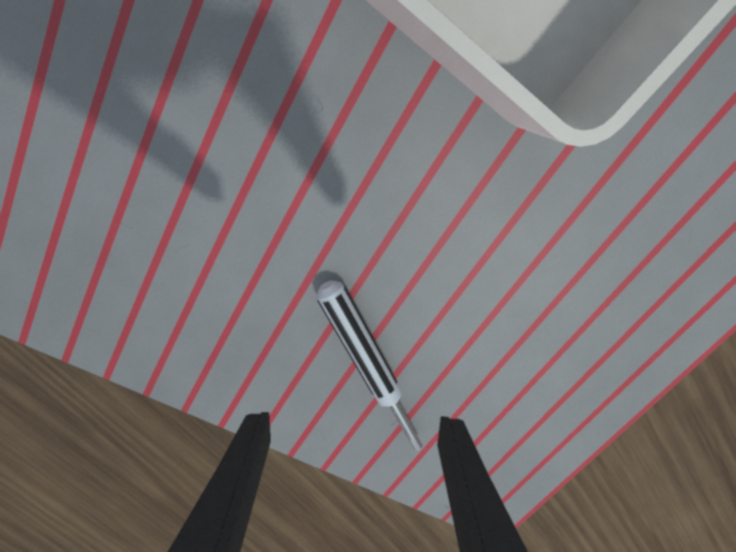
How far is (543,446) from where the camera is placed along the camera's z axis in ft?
0.86

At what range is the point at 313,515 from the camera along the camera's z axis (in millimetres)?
288

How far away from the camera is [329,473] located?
10.71 inches

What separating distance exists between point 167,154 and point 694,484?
0.36 meters

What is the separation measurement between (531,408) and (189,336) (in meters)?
0.19

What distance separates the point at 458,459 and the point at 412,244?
12.1cm

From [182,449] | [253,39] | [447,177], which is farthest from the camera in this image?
[182,449]

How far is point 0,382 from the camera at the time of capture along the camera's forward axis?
243 mm

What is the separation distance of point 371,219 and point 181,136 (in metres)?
0.09

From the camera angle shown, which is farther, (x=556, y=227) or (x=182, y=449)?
(x=182, y=449)

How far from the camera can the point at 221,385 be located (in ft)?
0.80

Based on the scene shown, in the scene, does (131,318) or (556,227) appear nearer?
(556,227)

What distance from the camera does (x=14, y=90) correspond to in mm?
179

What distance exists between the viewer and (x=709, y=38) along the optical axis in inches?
6.74

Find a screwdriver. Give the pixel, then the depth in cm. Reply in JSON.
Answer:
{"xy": [364, 352], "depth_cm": 21.6}

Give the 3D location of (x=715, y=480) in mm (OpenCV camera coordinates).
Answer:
(217, 128, 274)

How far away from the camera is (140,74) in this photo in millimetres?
177

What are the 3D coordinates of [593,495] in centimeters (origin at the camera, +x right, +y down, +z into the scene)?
(14.4, 14.0, 28.0)
